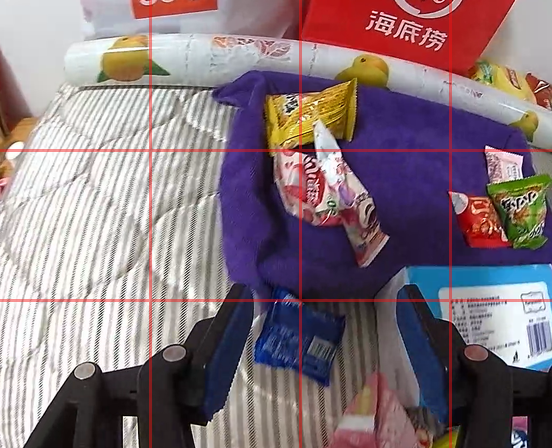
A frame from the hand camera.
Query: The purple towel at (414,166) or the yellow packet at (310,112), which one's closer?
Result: The yellow packet is closer.
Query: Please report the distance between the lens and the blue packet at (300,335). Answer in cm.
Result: Approximately 18.9 cm.
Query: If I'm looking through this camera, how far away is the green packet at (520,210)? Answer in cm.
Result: 24.6 cm from the camera.
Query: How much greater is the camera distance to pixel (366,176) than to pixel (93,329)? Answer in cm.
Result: By about 9.1 cm.
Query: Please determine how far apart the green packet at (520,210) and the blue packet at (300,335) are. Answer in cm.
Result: Somewhere around 24.4 cm.
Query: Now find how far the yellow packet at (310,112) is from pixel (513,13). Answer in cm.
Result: About 42.3 cm, straight-line.
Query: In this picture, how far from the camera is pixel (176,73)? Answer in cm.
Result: I'd estimate 28.6 cm.
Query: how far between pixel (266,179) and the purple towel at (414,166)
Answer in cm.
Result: Somewhere around 16.0 cm.
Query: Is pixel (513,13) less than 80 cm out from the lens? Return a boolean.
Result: True
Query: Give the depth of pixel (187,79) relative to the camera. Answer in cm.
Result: Roughly 29.6 cm from the viewpoint.
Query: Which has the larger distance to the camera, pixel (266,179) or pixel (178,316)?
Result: It would be pixel (266,179).
